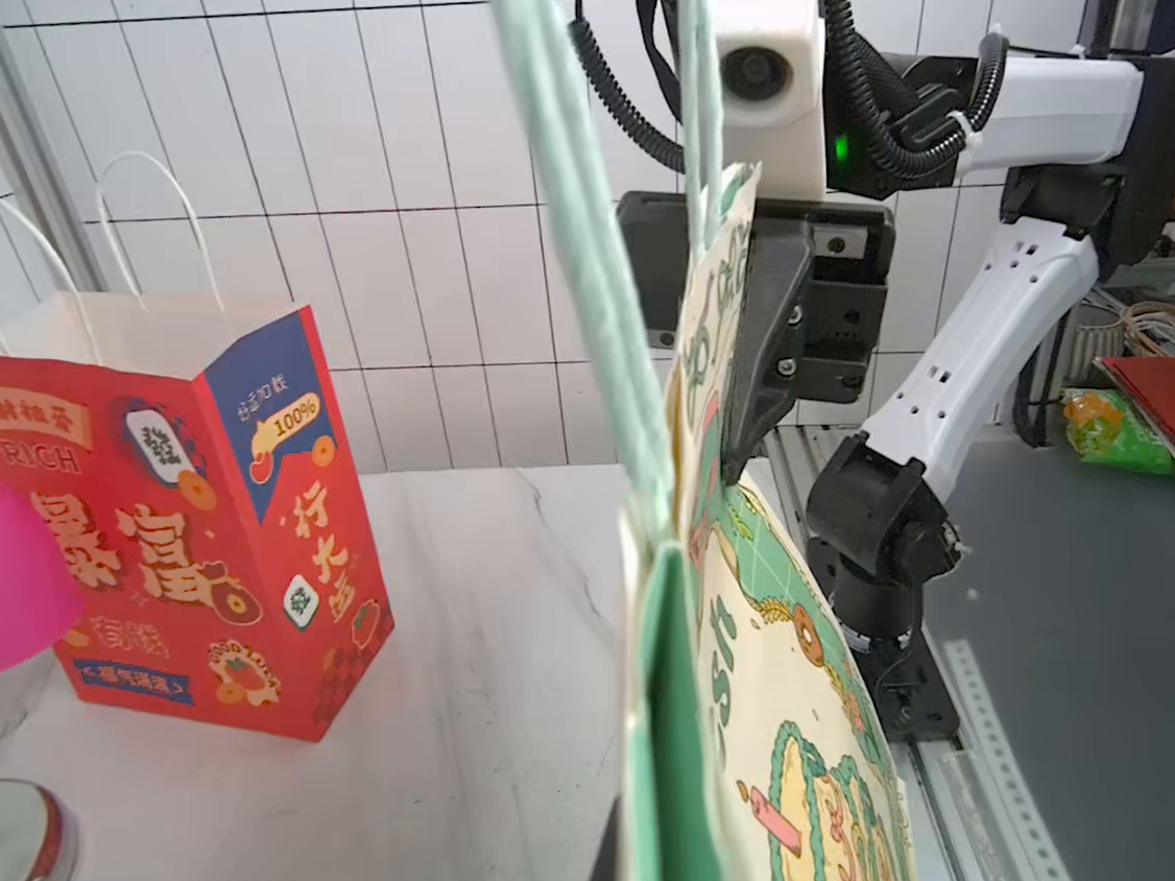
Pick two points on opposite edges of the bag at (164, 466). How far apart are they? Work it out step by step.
Physical size ~ 29.2 cm
Endpoints: (113, 705), (200, 299)
Size in pixels = sqrt((200 - 113)**2 + (705 - 299)**2) = 415 px
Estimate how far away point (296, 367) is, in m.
0.450
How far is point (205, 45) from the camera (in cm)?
62.8
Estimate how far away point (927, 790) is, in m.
0.449
